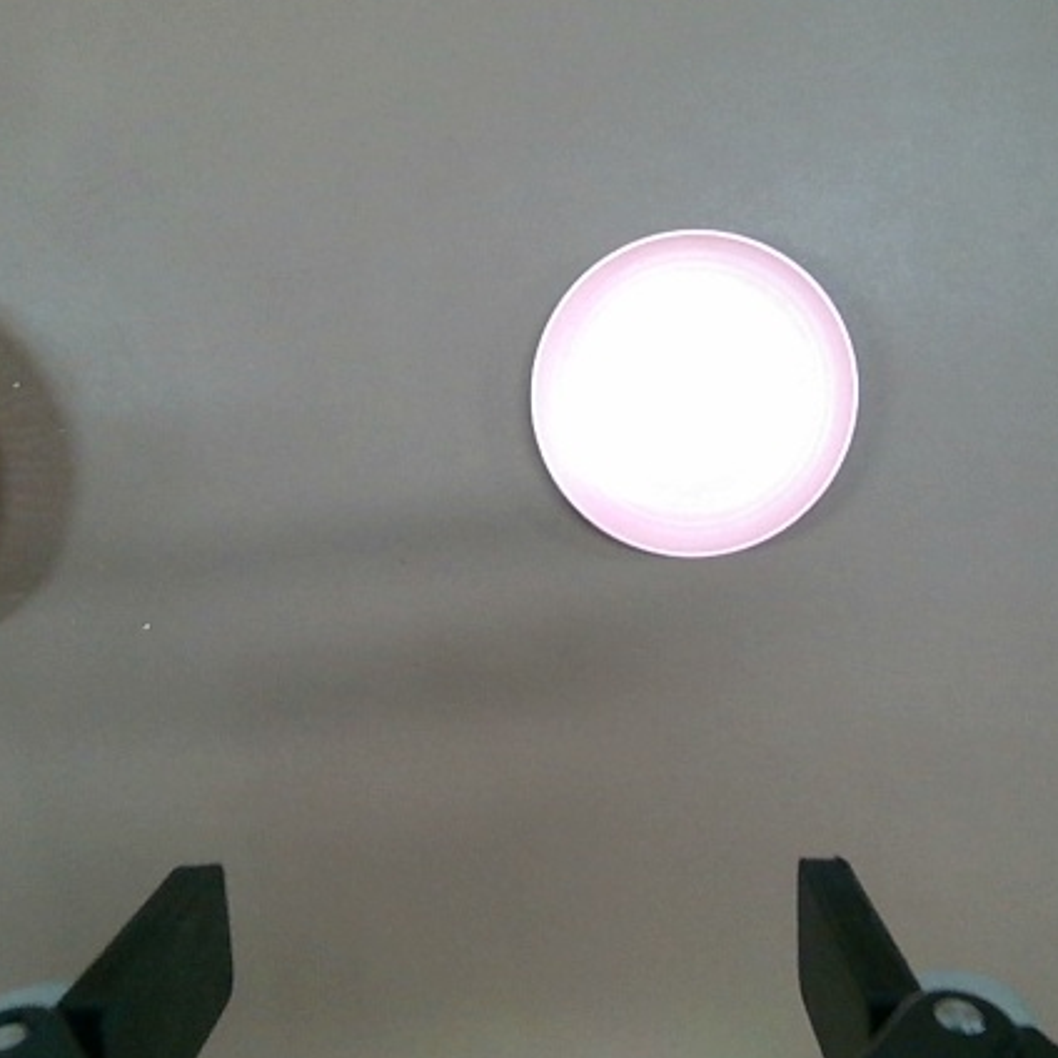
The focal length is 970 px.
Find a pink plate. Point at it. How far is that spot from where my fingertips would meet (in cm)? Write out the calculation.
Where the fingertips would meet: at (514, 877), depth ~ 16.4 cm
Pink plate: at (697, 383), depth ~ 59.3 cm
Forward = object depth - fingertip depth = 59.3 - 16.4 = 42.9 cm
Right of the fingertips ~ 8.4 cm
Down from the fingertips ~ -14.7 cm
Straight-line distance = sqrt(forward**2 + right**2 + down**2) = sqrt(42.9**2 + 8.4**2 + (-14.7)**2) = 46.1 cm
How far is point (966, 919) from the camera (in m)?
0.64
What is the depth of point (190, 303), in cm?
62.8
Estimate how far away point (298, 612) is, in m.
0.66
